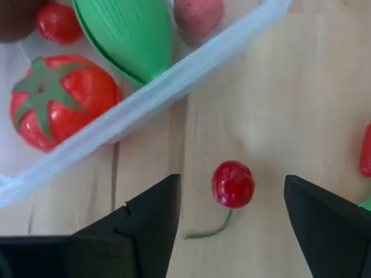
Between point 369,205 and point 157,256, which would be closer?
point 157,256

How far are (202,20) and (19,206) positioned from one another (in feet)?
0.534

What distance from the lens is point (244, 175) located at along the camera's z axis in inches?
5.37

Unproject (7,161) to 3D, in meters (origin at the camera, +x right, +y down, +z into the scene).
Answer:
(-0.115, 0.014, 0.174)

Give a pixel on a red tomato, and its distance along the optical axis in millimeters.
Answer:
(59, 97), 119 millimeters

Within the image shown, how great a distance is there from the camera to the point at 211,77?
0.159 m

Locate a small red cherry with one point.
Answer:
(233, 185)

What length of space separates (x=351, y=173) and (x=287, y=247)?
0.058m

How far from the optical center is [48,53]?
178mm

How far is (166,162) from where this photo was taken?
0.518 feet

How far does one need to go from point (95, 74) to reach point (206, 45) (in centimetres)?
6.3

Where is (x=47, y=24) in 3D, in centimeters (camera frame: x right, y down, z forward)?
(-7.9, -6.6, 15.3)

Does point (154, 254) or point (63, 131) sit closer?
point (154, 254)

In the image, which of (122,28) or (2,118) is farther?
(2,118)

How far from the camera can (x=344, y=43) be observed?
147 millimetres

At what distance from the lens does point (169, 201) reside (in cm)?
8.5

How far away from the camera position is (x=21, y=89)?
0.125 metres

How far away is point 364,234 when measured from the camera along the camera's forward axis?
5.5 cm

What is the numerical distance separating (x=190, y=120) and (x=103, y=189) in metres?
0.070
